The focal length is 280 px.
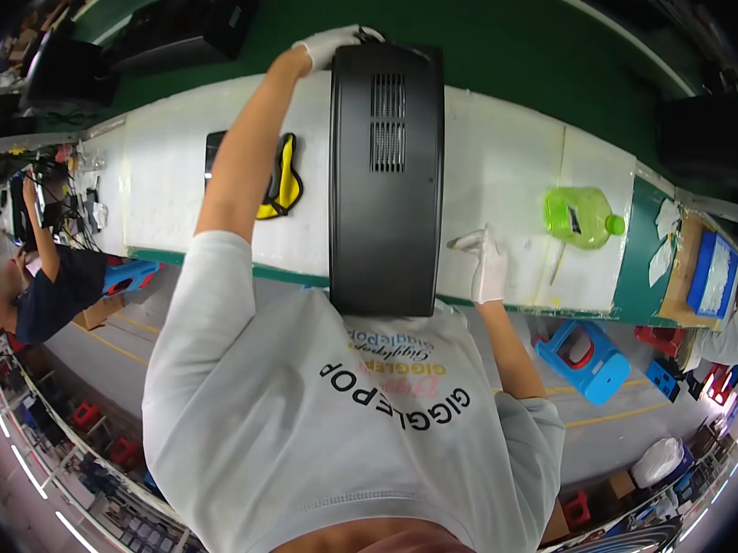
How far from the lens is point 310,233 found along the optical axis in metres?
0.532

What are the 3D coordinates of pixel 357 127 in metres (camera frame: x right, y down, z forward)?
(-0.013, -0.172, 0.294)

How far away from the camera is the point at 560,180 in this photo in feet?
1.509

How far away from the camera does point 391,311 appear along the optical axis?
1.160ft

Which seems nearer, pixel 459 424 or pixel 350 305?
pixel 459 424

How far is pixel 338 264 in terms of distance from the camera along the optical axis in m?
0.347

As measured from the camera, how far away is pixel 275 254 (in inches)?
21.53

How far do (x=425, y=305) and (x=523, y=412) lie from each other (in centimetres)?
18.8

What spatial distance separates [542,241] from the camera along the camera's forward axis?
50.3cm

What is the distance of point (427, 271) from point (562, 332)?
1.254m

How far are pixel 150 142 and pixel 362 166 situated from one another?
61.8 cm

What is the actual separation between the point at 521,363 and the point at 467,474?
20.8cm

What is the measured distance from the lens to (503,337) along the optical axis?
0.344 m

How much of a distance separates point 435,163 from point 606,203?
327mm

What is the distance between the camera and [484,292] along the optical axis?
34.6cm

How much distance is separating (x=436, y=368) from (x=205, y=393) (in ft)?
0.672

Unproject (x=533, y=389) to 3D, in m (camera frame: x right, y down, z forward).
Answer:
(0.227, 0.155, 0.320)

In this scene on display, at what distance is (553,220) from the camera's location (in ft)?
1.460

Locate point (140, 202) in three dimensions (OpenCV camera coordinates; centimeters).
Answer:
(-59.9, -19.7, 54.4)
